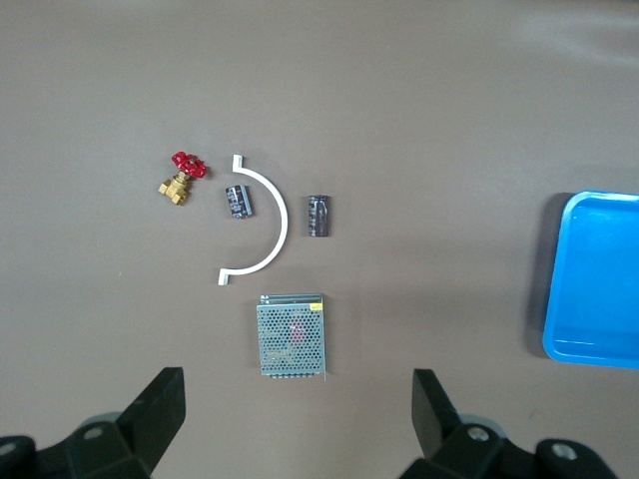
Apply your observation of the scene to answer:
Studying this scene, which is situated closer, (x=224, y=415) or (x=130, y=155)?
(x=130, y=155)

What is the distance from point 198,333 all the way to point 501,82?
24.02 inches

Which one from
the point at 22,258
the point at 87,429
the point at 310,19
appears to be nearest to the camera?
the point at 87,429

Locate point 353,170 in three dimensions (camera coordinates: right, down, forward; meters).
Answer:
(0.048, -0.113, 0.592)

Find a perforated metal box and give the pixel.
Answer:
(292, 336)

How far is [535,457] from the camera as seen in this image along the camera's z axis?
99 millimetres

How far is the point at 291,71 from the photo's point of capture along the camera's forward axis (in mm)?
578

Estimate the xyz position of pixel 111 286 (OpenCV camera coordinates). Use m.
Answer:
(-0.337, 0.069, 0.612)

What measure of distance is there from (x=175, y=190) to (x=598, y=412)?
76.3 centimetres

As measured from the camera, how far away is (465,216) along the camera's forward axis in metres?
0.598

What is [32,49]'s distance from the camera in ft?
1.888

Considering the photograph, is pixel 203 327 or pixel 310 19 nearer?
pixel 310 19

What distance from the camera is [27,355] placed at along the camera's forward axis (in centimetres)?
62.5

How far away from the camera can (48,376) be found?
24.74 inches

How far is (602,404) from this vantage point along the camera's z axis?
0.628 m

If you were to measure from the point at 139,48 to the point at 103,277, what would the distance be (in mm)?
357

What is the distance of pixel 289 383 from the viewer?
0.627 meters

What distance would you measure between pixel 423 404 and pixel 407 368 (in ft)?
1.714
